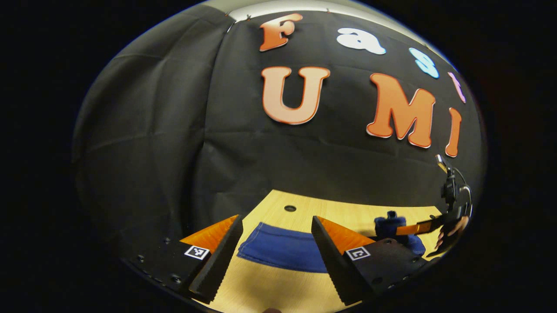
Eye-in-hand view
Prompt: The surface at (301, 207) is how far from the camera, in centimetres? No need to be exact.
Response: 61

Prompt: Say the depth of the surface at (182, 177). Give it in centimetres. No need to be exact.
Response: 58

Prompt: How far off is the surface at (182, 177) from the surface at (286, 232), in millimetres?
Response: 569

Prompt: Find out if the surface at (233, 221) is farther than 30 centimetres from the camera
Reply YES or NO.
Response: NO

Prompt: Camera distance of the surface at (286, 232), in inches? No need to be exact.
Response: 17

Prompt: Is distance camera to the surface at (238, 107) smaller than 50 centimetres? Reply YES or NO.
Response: NO

